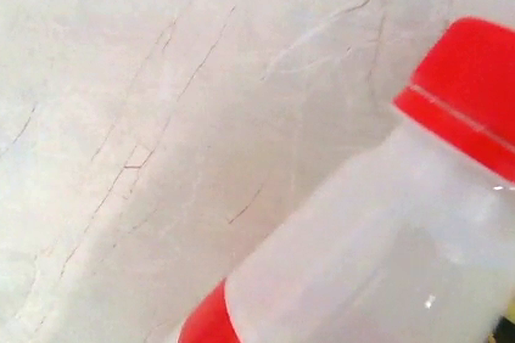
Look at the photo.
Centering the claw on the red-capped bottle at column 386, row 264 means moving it 1 inch to the right and 1 inch up.
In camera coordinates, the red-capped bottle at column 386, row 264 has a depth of 3 inches.
